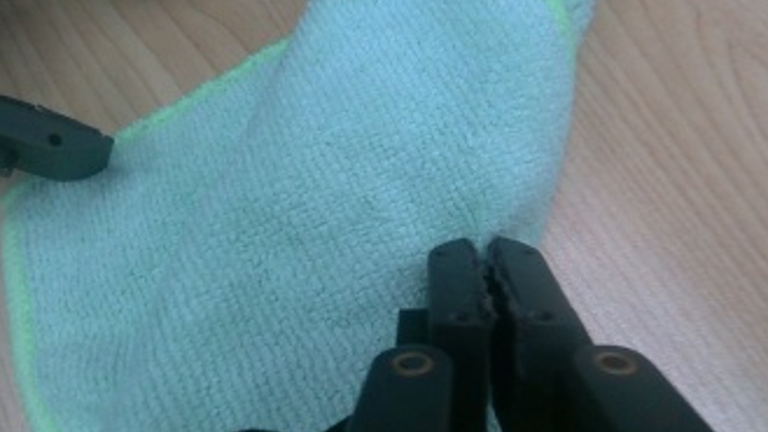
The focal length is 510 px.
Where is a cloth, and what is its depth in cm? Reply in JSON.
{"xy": [299, 178], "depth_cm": 10.3}
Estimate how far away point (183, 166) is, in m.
0.139
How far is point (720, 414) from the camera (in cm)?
10.4
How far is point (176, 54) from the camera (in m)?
0.153
